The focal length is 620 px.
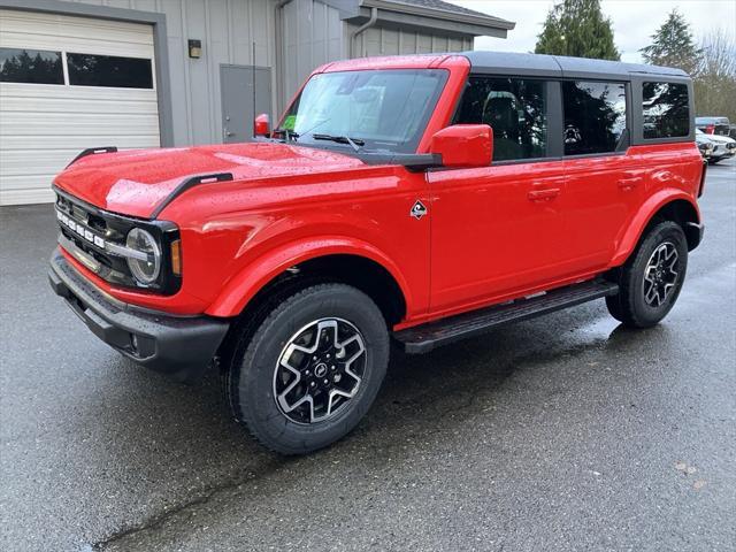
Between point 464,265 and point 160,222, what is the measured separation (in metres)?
1.75

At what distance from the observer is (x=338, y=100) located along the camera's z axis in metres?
3.97

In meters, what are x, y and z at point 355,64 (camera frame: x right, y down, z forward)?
(-0.08, -1.42, 4.14)

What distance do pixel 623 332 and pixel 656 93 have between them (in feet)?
6.12

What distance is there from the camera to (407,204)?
125 inches

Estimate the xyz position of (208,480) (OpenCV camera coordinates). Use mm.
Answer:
(-740, 949, 2861)

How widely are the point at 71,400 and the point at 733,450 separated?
3.65 metres

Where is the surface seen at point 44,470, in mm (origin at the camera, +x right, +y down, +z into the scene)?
(-1519, 915, 2889)

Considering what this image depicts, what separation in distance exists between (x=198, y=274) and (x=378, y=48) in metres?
9.40

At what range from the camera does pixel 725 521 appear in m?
2.64

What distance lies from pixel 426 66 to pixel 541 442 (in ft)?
7.24

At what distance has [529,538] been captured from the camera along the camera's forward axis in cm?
250

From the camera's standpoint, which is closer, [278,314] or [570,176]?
[278,314]

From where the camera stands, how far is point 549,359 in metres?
4.39

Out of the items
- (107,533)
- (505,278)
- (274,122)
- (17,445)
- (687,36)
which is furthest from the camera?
(687,36)

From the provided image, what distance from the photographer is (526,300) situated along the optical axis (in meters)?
4.17

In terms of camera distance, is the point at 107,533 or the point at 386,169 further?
the point at 386,169

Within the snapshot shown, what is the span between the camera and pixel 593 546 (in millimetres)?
2461

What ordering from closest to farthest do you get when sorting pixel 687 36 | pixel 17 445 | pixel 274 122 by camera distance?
1. pixel 17 445
2. pixel 274 122
3. pixel 687 36

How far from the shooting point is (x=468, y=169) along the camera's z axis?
3.43 m

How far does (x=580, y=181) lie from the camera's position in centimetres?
404

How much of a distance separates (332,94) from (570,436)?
2567mm

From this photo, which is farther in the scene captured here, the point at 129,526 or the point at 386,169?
the point at 386,169
